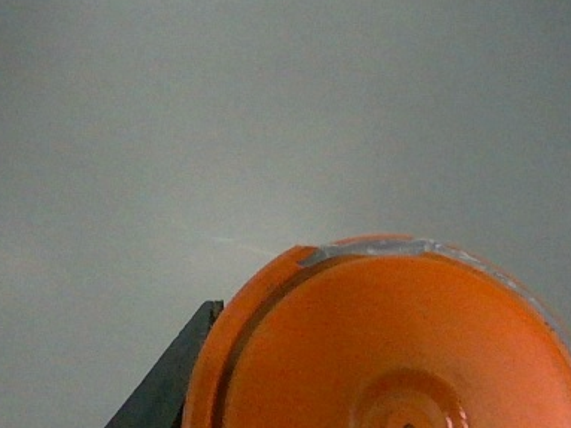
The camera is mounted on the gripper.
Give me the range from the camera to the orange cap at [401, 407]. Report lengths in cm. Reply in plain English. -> The distance between the lens and the orange cap at [401, 407] is 6.5 cm.
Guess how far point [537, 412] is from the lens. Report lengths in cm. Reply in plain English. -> Along the camera's viewing axis, point [537, 412] is 6.6 cm out.
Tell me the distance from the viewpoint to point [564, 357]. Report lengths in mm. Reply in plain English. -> Looking through the camera, point [564, 357] is about 65 mm away.
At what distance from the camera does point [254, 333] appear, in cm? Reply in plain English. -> In camera coordinates, point [254, 333] has a depth of 6.6 cm.
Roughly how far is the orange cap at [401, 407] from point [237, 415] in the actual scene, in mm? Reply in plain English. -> Taking depth into account, the orange cap at [401, 407] and point [237, 415] are 18 mm apart.
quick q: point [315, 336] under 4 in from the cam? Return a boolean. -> True
